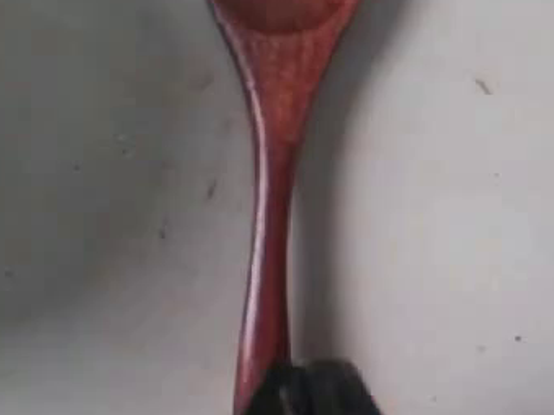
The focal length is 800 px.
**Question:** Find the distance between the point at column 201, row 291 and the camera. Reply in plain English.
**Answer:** From the viewpoint of this photo, the point at column 201, row 291 is 7.0 inches away.

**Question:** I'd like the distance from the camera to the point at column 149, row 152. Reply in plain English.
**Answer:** The point at column 149, row 152 appears at a camera distance of 7.3 inches.

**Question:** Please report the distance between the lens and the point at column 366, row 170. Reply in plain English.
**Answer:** Measured from the camera, the point at column 366, row 170 is 7.0 inches away.

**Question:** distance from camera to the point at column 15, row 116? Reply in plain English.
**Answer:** The point at column 15, row 116 sits 7.5 inches from the camera.

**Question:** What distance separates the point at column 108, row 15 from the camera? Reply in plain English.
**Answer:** The image puts the point at column 108, row 15 at a depth of 7.5 inches.

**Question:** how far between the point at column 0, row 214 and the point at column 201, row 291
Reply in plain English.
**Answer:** The point at column 0, row 214 and the point at column 201, row 291 are 2.0 inches apart.

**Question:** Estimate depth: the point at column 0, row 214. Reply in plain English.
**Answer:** Looking through the camera, the point at column 0, row 214 is about 7.4 inches away.

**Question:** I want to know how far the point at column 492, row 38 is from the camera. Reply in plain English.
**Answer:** The camera's distance to the point at column 492, row 38 comes out to 7.0 inches.

